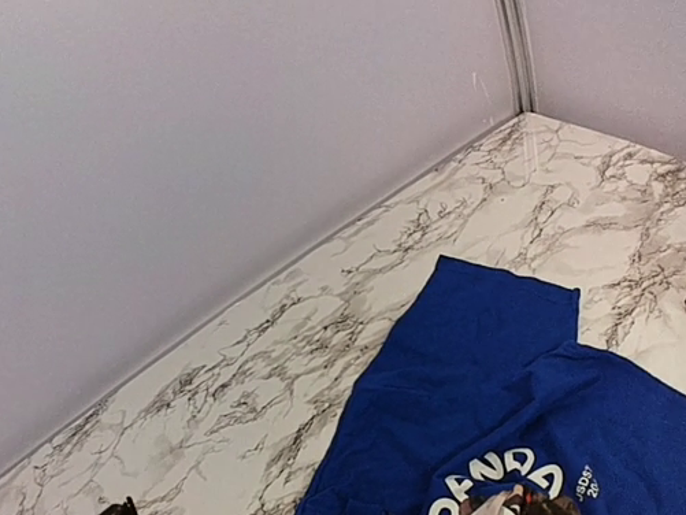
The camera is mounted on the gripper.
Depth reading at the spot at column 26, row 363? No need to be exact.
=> Somewhere near 48 cm.
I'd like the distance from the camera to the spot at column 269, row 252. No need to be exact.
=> About 63 cm.
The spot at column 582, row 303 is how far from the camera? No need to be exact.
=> It's 42 cm away.
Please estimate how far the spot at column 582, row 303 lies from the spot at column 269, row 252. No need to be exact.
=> Estimated: 40 cm.
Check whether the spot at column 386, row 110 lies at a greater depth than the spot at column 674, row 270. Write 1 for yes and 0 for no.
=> 1
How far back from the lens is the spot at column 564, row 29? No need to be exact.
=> The camera is 63 cm from the spot at column 564, row 29.
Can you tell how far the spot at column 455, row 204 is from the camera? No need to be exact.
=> About 61 cm from the camera.
